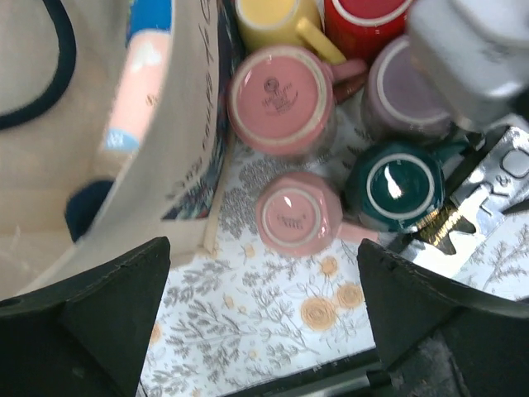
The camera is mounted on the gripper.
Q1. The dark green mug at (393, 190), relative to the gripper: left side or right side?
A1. right

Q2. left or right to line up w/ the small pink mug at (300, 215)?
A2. right

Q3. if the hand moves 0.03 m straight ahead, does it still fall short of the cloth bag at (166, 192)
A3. yes

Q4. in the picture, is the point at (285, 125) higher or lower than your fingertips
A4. higher

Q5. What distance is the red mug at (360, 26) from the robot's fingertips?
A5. about 21.5 cm

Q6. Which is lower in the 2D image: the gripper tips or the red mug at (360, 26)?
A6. the gripper tips

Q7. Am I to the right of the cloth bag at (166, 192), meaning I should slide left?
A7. yes

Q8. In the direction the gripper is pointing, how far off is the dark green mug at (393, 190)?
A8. about 7.7 cm

